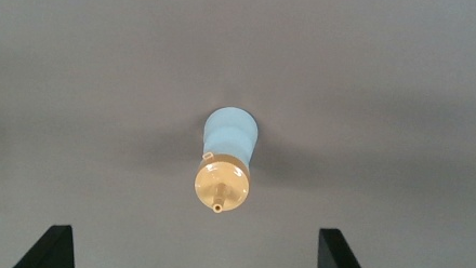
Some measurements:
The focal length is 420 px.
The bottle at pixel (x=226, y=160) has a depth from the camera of 0.41 meters.
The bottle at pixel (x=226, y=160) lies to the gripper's right.
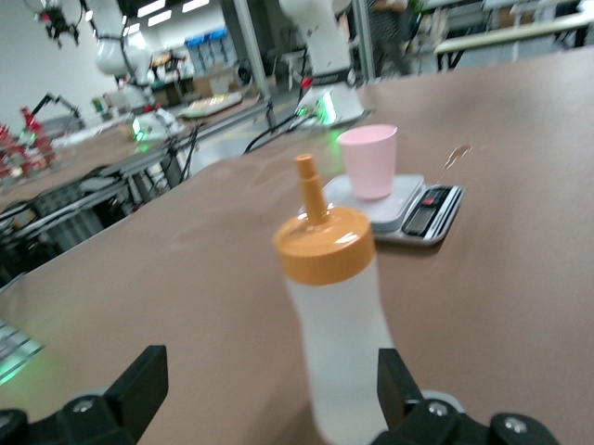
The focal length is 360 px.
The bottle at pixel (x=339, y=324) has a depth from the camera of 0.19 meters.
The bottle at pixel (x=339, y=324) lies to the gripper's right.
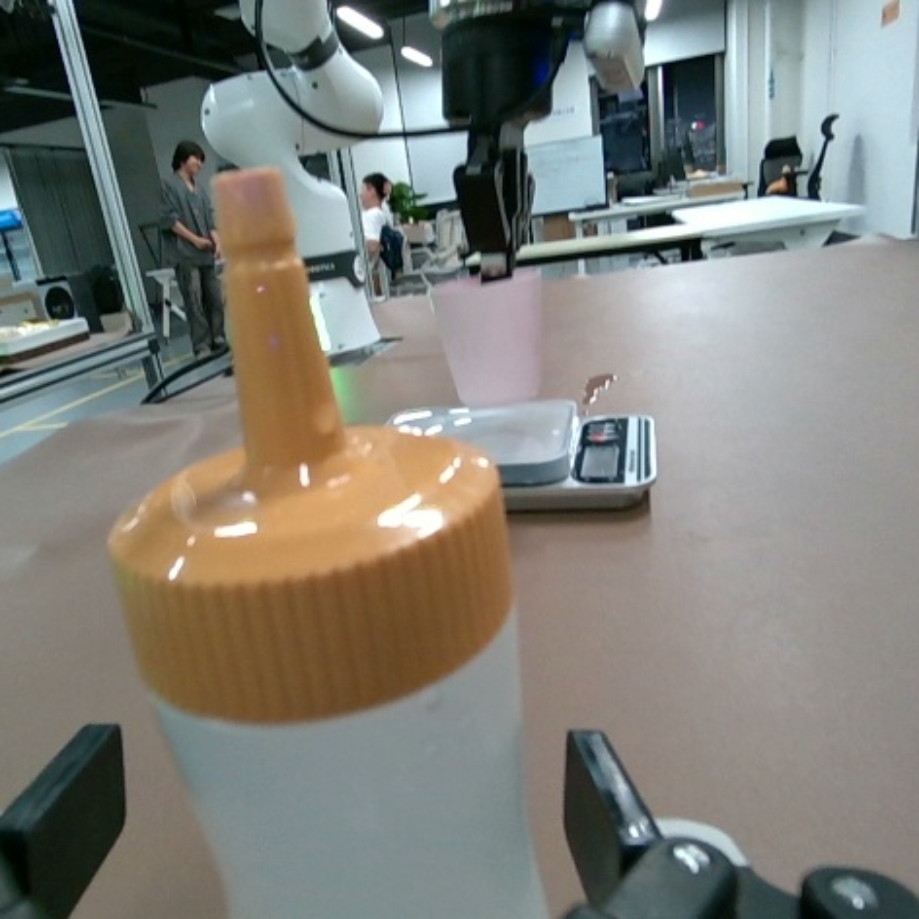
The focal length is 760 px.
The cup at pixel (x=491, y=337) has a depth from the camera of 0.54 meters.
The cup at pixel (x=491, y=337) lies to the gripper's right.
